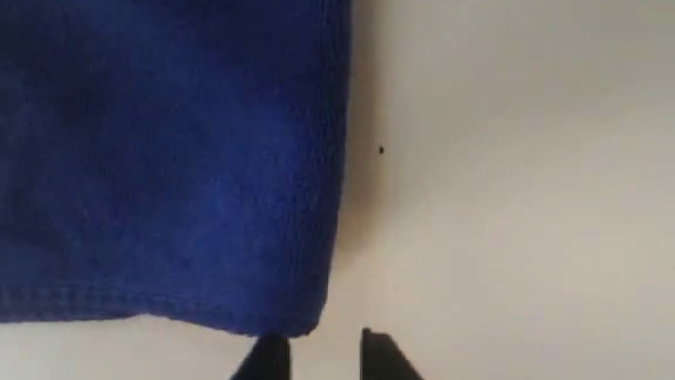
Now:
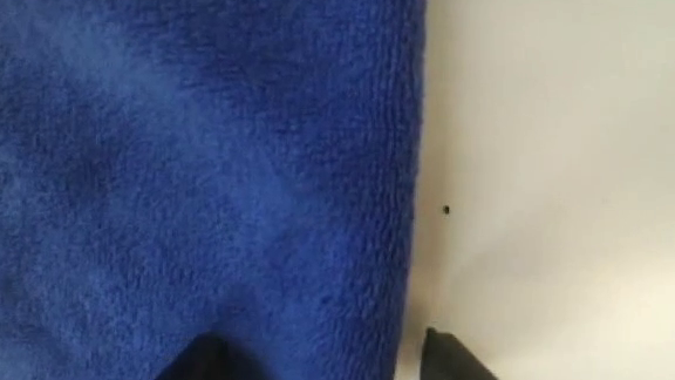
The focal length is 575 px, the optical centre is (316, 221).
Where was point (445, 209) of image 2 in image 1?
[381, 149]
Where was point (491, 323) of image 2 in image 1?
[414, 242]
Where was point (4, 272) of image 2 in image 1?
[16, 191]
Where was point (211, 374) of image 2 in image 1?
on the gripper
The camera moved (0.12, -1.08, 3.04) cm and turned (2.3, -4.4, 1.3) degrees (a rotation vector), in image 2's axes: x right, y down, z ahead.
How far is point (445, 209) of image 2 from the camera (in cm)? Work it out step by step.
In image 1: (381, 149)
Lens distortion: small
Without the rotation = (381, 149) rotated by (-2.3, 4.4, -1.3) degrees = (424, 170)
Shift in y = 170 − 209 = -39 px
Pixels from centre = 170 − 221 = -51 px
Depth = (focal length × move down − pixels from centre × move ahead) ÷ shift = (575 × (-1.08) − (-51) × 3.04) ÷ (-39) = (-621 − (-155.04)) ÷ (-39) = -465.96 ÷ (-39) = 11.9 cm
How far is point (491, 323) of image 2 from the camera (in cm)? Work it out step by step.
In image 1: (414, 242)
Lens distortion: small
Without the rotation = (414, 242) rotated by (-2.3, 4.4, -1.3) degrees = (461, 263)
Shift in y = 263 − 323 = -60 px
Pixels from centre = 263 − 221 = 42 px
Depth = (focal length × move down − pixels from centre × move ahead) ÷ shift = (575 × (-1.08) − 42 × 3.04) ÷ (-60) = (-621 − 127.68) ÷ (-60) = -748.68 ÷ (-60) = 12.5 cm
